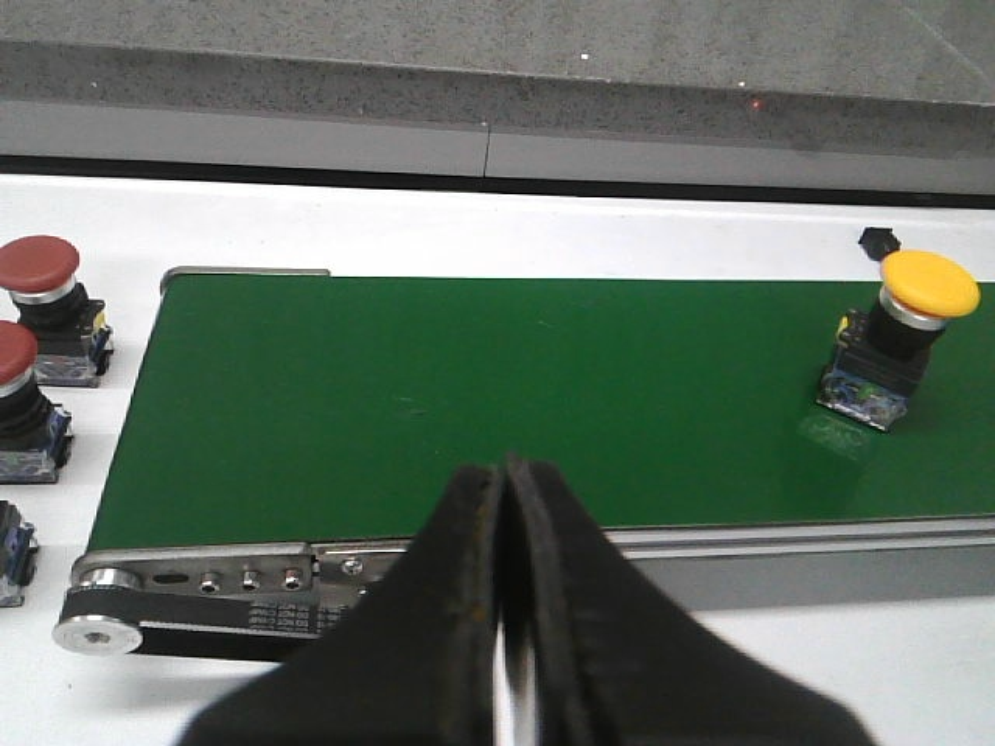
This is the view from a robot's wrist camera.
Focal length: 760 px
**Question:** If a scanner swept across the photo starting from its left edge, which would it reach first, the yellow button at pixel (x=924, y=280) or the red button at pixel (x=36, y=263)?
**Answer:** The red button.

**Question:** Rotate the picture 90 degrees clockwise. Does the yellow button at pixel (x=924, y=280) end up above or below the red button at pixel (x=36, y=263)?
**Answer:** Below.

